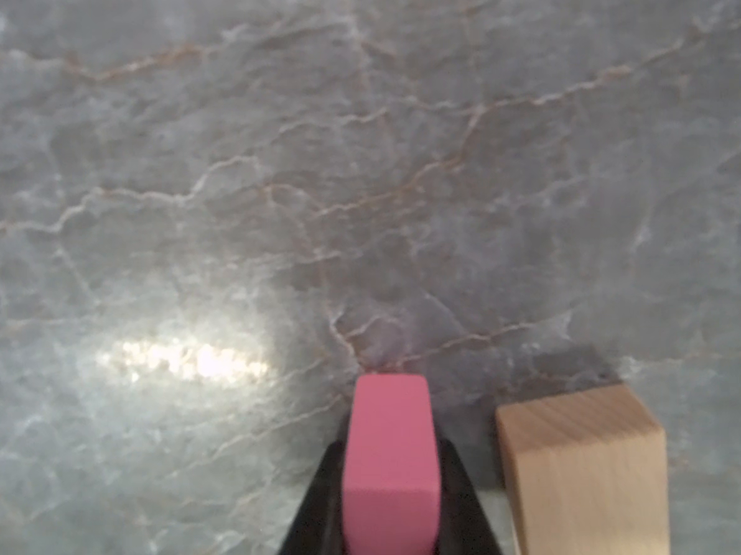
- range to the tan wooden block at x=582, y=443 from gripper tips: 0.043 m
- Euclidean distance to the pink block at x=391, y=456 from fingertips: 0.026 m
